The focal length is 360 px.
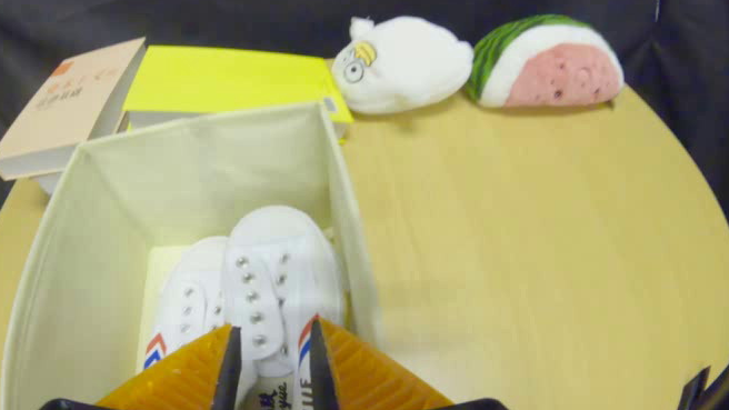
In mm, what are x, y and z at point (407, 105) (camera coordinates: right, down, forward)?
(39, -96, 294)

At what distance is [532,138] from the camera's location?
0.309 metres

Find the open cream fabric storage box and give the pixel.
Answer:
(81, 240)

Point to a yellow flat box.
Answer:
(225, 79)

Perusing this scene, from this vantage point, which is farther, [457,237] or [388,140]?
[388,140]

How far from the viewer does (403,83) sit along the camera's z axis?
0.277 meters

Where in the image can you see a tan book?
(65, 106)

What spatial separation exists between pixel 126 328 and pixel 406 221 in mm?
201

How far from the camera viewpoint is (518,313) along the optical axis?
0.665ft

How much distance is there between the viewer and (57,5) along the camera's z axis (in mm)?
301

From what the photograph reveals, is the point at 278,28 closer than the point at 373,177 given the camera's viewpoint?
No

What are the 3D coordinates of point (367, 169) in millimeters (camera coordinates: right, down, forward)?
(3, -32, 280)

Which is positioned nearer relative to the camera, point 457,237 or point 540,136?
point 457,237

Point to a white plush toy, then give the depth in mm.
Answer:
(401, 63), 273 mm

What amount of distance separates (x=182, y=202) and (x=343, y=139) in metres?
0.151

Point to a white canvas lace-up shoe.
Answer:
(282, 275)

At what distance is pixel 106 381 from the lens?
13.6cm

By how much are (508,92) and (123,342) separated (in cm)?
38.3

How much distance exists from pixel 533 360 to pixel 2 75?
0.816 meters

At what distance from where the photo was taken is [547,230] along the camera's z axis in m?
0.243

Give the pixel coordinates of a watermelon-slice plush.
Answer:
(547, 63)

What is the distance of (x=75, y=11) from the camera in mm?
320

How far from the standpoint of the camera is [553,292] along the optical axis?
211 mm
